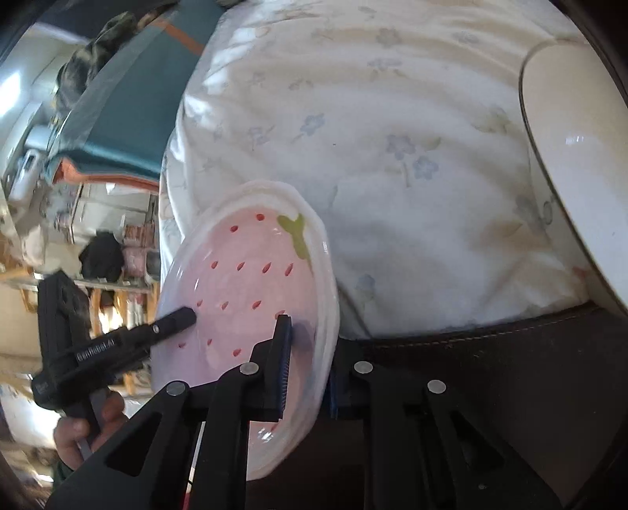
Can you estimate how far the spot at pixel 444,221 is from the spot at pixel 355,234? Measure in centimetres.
4.6 centimetres.
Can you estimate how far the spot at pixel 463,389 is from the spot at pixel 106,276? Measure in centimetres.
205.7 centimetres.
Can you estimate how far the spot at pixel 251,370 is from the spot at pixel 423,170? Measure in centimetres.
11.5 centimetres.
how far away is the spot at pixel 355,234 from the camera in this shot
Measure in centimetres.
12.3 centimetres.
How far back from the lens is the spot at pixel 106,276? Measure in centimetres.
139.5 centimetres.
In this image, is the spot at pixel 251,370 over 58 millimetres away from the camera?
Yes.
